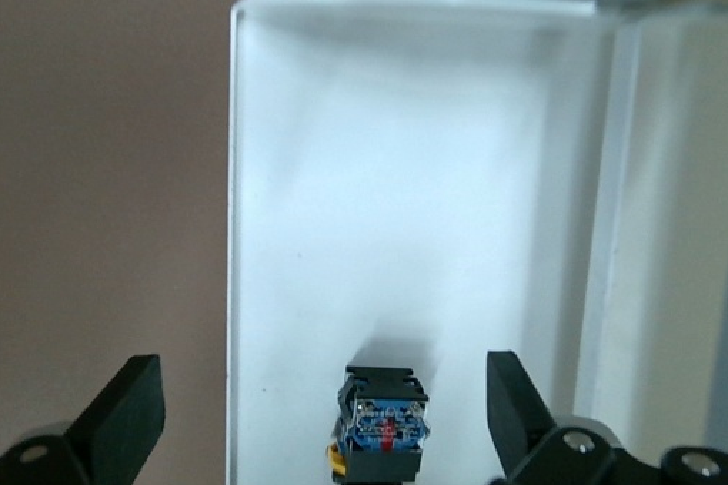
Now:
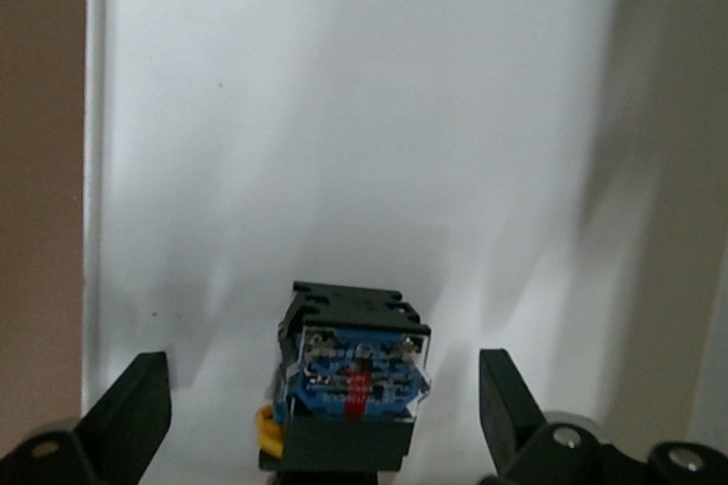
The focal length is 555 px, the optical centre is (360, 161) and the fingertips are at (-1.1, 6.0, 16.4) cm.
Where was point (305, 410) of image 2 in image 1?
[358, 447]
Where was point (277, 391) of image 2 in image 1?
[339, 434]
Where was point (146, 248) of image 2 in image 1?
[259, 352]
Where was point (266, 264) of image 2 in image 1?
[330, 360]
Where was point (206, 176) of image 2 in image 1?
[292, 307]
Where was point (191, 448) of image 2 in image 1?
[288, 470]
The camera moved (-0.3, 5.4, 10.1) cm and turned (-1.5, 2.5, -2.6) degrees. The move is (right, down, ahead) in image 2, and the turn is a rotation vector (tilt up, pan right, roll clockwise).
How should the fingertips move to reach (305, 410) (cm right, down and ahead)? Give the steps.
Same point in image 1: (358, 447)
Lens distortion: small, but there's too little parallax to triangulate reliably
Depth by eye ≈ 13.4 cm
Right of the camera = (x - centre x) * depth / focal length = (305 - 360) * 13.4 / 555 = -1.3 cm
Down from the camera = (y - centre y) * depth / focal length = (410 - 161) * 13.4 / 555 = 6.0 cm
Offset = (right, down, depth) - fingertips = (-1.3, 6.0, 13.4) - (-1.1, 6.0, 16.4) = (-0.2, 0.0, -3.0) cm
Between the fingers? maybe
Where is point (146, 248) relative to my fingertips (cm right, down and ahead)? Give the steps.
Same point in image 1: (259, 352)
Lens distortion: small
With the camera's turn undone = (259, 352) rotated by (1.5, -2.5, 2.6) degrees = (226, 332)
Shift in y = 332 - 248 = 84 px
Pixels from centre = 332 - 161 = 171 px
Depth = (focal length * move down - pixels from centre * move ahead) / shift = (555 * 5.4 - 171 * 10.1) / 84 = (2997 - 1727.1) / 84 = 1269.9 / 84 = 15.1 cm
Right of the camera = (x - centre x) * depth / focal length = (146 - 360) * 15.1 / 555 = -5.8 cm
Down from the camera = (y - centre y) * depth / focal length = (248 - 161) * 15.1 / 555 = 2.4 cm
Offset = (right, down, depth) - fingertips = (-5.8, 2.4, 15.1) - (-1.1, 6.0, 16.4) = (-4.7, -3.6, -1.3) cm
Between the fingers? no
